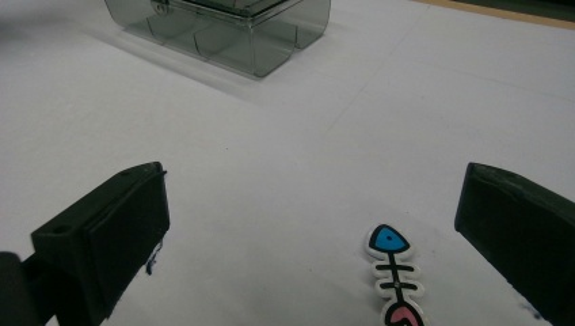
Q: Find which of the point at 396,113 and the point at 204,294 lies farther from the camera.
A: the point at 396,113
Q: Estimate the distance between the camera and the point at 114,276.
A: 6 centimetres
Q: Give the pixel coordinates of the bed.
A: can't see any bed
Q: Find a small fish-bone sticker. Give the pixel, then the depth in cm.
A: 395,276, 12 centimetres
